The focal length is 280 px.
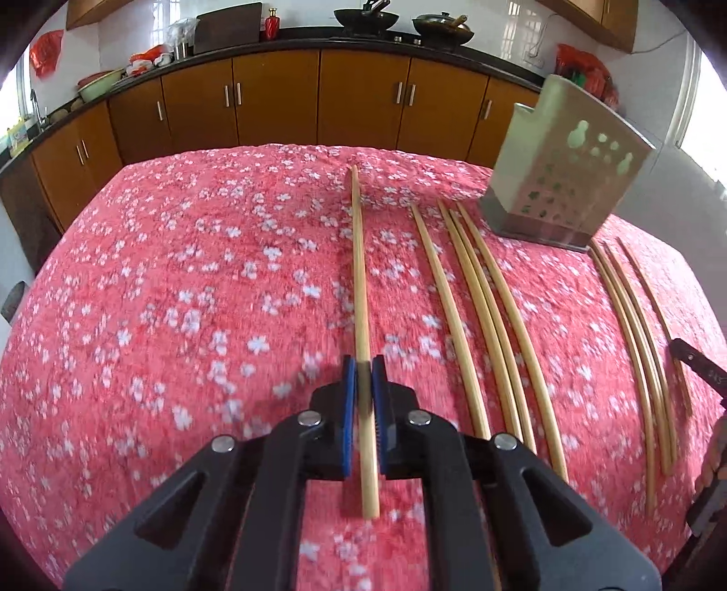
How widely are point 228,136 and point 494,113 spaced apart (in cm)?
124.9

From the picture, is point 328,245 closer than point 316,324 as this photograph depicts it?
No

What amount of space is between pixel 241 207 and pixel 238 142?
3.920 feet

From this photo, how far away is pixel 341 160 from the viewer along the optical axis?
0.255 m

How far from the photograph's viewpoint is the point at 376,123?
3.517 feet

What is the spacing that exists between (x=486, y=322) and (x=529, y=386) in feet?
0.148

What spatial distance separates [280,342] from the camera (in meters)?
0.132

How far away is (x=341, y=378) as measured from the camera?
102 millimetres

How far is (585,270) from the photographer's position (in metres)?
0.201

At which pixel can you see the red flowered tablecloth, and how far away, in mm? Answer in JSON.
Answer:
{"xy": [181, 296], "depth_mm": 140}

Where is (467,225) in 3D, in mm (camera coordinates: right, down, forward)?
(83, -57, 207)

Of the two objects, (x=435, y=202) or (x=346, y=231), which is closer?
(x=346, y=231)

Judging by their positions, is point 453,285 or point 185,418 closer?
point 185,418

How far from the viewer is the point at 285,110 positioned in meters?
0.982

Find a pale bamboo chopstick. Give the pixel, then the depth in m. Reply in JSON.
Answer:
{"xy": [358, 273], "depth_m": 0.160}

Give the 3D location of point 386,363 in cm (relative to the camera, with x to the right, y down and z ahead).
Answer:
(1.2, 3.2, 13.1)

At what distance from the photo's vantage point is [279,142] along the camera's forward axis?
3.630 feet

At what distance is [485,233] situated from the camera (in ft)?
0.682

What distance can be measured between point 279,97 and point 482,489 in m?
1.307

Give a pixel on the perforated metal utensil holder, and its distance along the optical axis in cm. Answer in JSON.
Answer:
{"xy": [568, 182], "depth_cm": 16.0}
